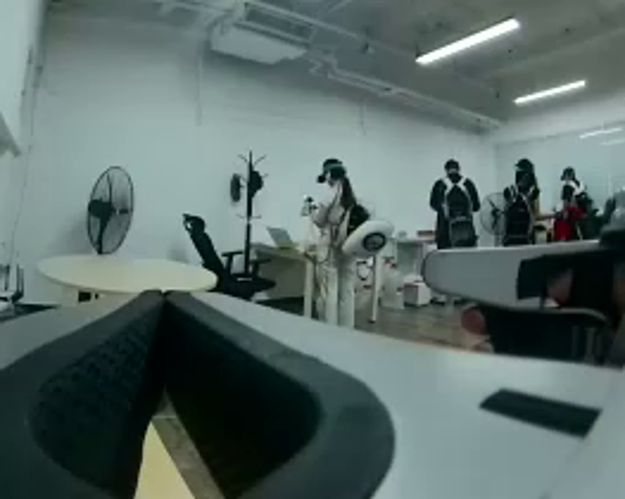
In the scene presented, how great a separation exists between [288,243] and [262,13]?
2262 millimetres

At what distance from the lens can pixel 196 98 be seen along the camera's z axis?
3.47m

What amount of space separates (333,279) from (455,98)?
4911 millimetres

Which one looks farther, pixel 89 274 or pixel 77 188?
pixel 77 188

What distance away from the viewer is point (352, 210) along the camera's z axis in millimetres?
3021

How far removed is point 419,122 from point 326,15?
295.0 centimetres

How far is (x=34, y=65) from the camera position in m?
2.17

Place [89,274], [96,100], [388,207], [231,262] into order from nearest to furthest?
1. [89,274]
2. [96,100]
3. [231,262]
4. [388,207]

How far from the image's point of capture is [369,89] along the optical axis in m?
5.12

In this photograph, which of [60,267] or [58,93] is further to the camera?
[58,93]

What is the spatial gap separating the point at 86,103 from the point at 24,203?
1144 mm

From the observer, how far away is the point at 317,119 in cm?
464.7

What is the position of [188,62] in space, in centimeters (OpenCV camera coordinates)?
(-122.4, -198.1, 336.0)

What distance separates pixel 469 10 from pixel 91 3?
4612 millimetres

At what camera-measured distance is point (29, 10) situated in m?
1.27

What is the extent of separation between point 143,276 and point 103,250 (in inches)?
56.98

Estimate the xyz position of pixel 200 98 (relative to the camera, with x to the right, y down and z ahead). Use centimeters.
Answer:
(-112.0, -159.0, 350.7)

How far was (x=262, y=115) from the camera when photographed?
4.07 metres

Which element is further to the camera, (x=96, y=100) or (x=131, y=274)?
(x=96, y=100)

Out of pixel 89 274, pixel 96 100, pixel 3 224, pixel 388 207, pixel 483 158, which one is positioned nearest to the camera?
pixel 89 274

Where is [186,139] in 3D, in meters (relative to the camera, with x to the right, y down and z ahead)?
(-1.247, -1.107, 3.447)

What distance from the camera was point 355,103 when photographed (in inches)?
202.11

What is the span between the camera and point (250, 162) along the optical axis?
3.82 m
